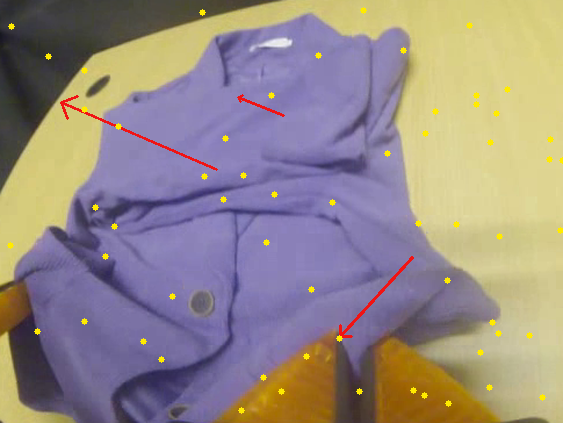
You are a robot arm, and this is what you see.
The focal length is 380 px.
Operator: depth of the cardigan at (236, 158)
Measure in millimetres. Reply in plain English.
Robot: I'd estimate 300 mm.
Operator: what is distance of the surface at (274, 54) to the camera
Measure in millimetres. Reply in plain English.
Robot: 416 mm or so.
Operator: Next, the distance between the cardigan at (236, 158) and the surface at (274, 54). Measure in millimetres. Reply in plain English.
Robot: Best guess: 204 mm.
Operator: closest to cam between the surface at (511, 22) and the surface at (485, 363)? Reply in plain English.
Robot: The surface at (485, 363) is closer.
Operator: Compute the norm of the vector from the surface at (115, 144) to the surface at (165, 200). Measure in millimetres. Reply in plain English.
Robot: roughly 169 mm
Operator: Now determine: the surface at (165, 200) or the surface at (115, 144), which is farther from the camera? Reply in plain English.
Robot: That's the surface at (115, 144).
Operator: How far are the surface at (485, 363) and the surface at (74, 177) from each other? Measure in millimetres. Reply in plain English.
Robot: Roughly 507 mm in a straight line.
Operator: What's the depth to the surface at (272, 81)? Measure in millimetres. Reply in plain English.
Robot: 362 mm.
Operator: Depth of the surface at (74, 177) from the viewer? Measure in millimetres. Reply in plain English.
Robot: Around 453 mm.
